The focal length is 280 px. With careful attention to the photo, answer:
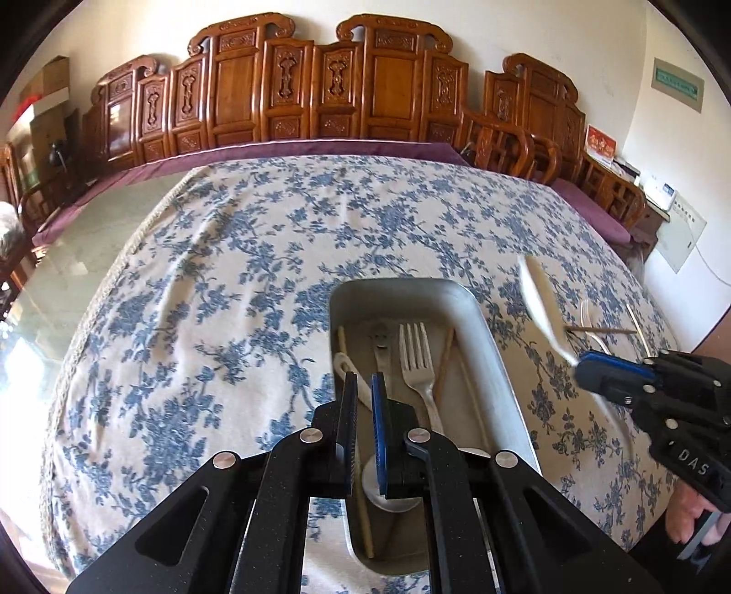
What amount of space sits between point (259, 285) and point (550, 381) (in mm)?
323

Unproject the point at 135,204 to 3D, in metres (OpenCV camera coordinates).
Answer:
(-0.492, -0.227, 0.418)

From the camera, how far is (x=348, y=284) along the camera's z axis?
224 mm

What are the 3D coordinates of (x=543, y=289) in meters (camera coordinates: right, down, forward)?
(0.102, -0.012, 0.137)

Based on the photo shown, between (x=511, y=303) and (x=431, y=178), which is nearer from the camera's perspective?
(x=511, y=303)

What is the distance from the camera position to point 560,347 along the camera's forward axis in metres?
0.13

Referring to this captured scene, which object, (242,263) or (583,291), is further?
(583,291)

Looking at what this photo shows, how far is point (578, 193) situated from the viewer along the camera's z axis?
0.99 m

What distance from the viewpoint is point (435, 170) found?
0.56m

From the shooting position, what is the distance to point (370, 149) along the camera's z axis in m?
0.96

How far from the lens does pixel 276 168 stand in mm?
510

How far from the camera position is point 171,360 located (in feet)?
0.71

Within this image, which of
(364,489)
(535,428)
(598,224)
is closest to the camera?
(364,489)

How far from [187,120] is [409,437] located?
1.50 metres

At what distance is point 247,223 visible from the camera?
1.209 ft

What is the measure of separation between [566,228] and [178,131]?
5.097 feet

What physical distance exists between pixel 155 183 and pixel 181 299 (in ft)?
1.55

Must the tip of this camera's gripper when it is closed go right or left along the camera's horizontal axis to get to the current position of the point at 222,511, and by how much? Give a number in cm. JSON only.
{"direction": "left", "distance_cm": 3.4}

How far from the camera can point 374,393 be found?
104 millimetres

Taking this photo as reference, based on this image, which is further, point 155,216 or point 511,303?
point 155,216

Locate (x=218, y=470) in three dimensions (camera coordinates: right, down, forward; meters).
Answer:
(-0.041, 0.044, 0.061)

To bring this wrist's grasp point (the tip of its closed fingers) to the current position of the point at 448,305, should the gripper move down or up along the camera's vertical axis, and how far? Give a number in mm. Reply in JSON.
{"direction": "up", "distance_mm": 39}

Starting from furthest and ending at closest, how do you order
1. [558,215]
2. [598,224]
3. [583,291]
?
[598,224], [558,215], [583,291]

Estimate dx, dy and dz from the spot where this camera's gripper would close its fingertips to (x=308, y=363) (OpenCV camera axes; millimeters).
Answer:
(-48, 10, 103)

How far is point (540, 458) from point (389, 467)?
20.1 cm

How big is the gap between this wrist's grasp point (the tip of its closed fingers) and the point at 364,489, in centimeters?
9.2

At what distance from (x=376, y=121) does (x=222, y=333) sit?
117.9 centimetres
